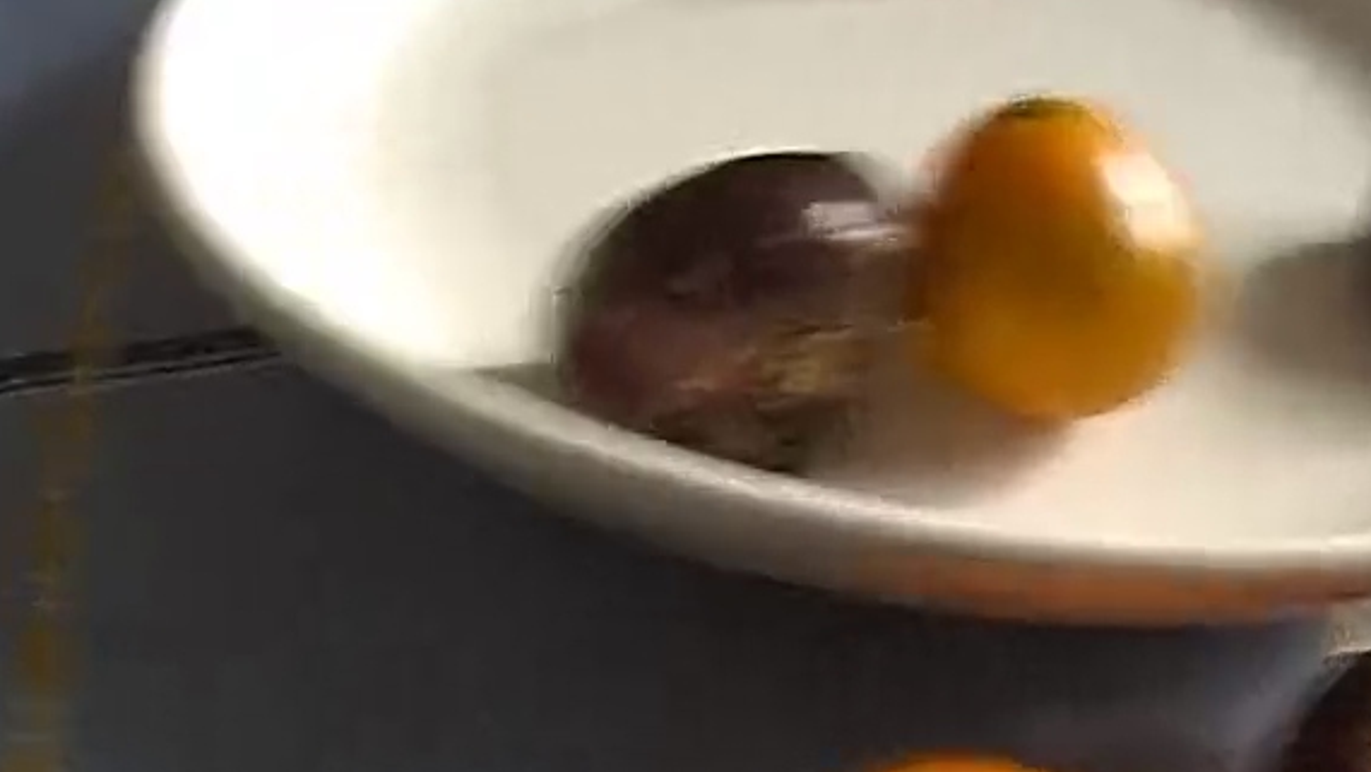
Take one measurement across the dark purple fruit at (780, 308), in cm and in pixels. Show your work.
True span ≈ 3.4 cm
Opposite edges: (590, 247), (890, 343)
Apparent span = √((890 − 590)² + (343 − 247)²) = 315 px
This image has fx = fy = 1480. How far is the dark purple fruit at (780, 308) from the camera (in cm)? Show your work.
Depth = focal length × true span ÷ apparent span = 1480 × 3.4 ÷ 315 = 16.0 cm
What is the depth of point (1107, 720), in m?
0.158
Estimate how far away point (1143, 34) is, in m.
0.252
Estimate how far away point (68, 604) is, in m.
0.180
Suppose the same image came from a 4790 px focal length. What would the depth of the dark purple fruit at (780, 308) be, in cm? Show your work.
Depth = focal length × true span ÷ apparent span = 4790 × 3.4 ÷ 315 = 51.7 cm
